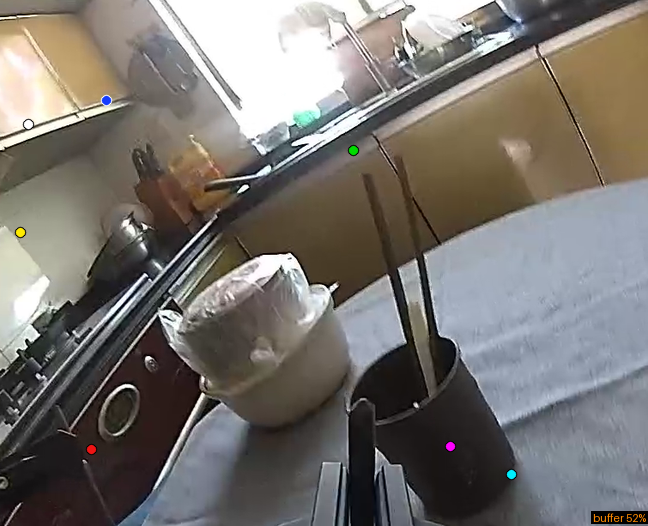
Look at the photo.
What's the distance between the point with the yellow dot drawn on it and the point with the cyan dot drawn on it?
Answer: 154.0 cm
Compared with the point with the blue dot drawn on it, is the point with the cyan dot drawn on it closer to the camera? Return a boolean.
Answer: True
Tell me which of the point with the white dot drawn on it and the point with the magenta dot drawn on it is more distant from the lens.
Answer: The point with the white dot drawn on it
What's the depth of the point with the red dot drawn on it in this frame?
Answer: 63.8 cm
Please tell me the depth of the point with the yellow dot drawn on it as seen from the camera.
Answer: 141.7 cm
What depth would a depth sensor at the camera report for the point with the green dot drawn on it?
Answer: 119.2 cm
